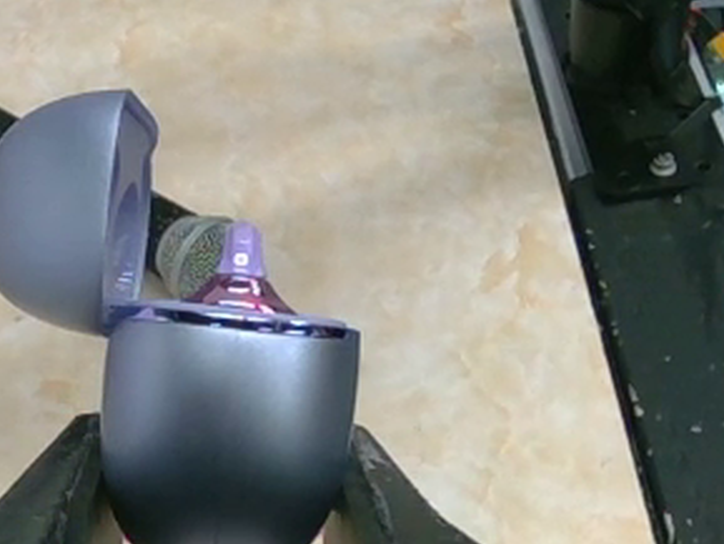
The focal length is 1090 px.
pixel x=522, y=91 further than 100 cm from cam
nope
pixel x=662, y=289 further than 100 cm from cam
nope
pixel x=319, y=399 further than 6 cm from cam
yep
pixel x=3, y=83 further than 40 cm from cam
yep
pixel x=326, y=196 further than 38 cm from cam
yep
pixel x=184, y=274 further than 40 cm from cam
yep
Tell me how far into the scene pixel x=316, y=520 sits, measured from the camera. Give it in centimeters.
11.4 cm
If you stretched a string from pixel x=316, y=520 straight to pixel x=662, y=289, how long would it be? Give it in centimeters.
46.9 cm
